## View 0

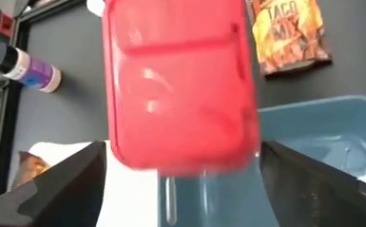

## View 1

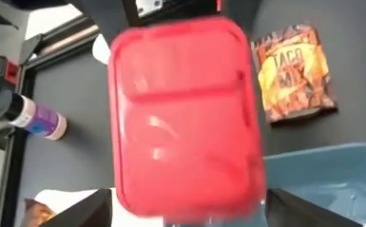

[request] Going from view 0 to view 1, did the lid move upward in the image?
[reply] no
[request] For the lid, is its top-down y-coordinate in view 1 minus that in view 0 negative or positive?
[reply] positive
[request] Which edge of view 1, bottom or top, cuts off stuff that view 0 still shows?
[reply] bottom
